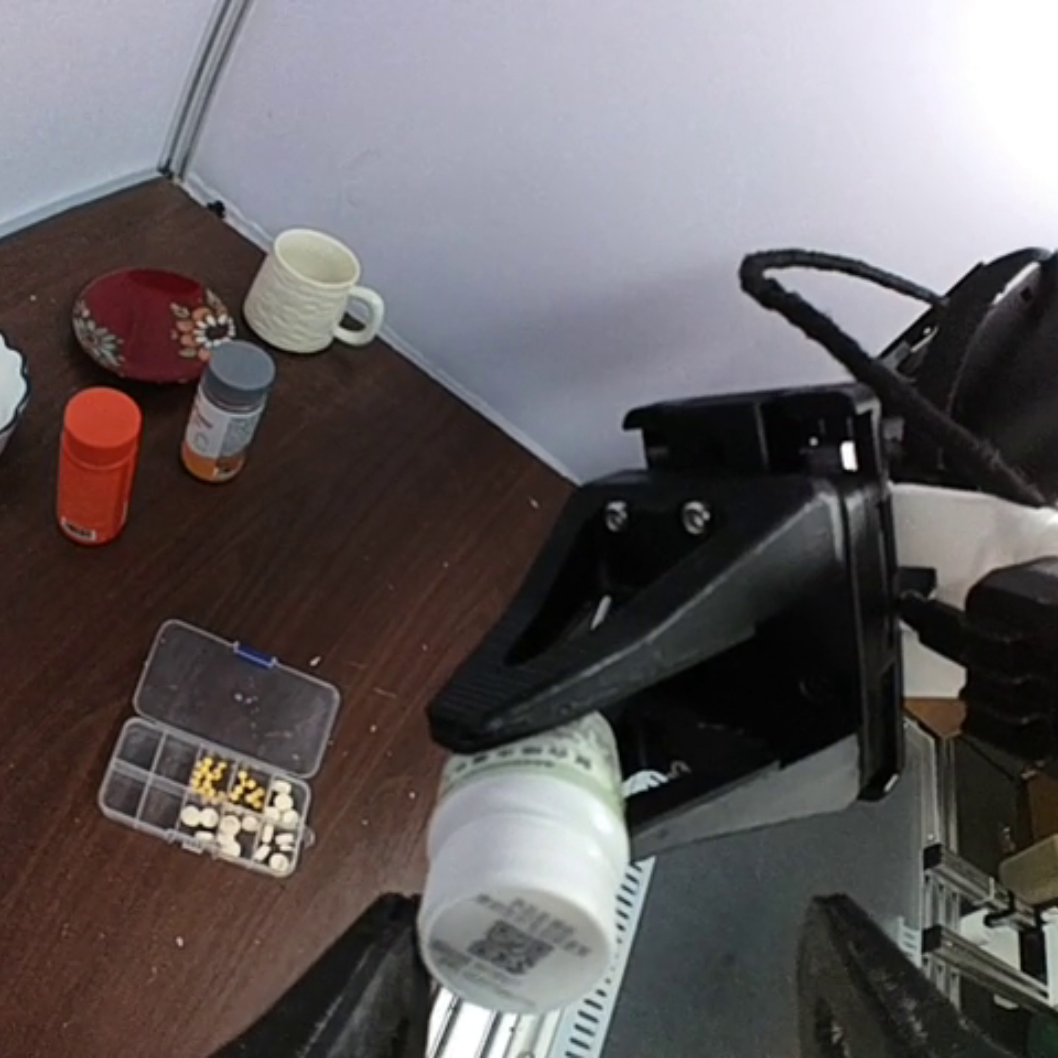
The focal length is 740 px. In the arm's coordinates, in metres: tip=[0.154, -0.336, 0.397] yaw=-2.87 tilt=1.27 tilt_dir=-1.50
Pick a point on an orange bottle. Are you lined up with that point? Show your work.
Orange bottle: pixel (100, 417)
Where the gripper would land if lowered straight down: (237, 1041)
Offset right in the picture ≈ -0.207 m
Offset up in the picture ≈ 0.296 m
Picture right, in the arm's axes = (cos(yaw), sin(yaw)) = (cos(-2.87), sin(-2.87)) = (-0.963, -0.268)
Picture up, in the arm's axes = (-sin(yaw), cos(yaw)) = (0.268, -0.963)
Move = offset right × picture right + offset up × picture up = -0.207 × (-0.963, -0.268) + 0.296 × (0.268, -0.963) = (0.279, -0.230) m
Target = tip + move = (0.154, -0.336) + (0.279, -0.230) = (0.433, -0.566) m
Length of the move = √(0.279² + (-0.230)²) = 0.362 m
Lined up (within 0.02 m)? 0.362 ≥ 0.02, so no
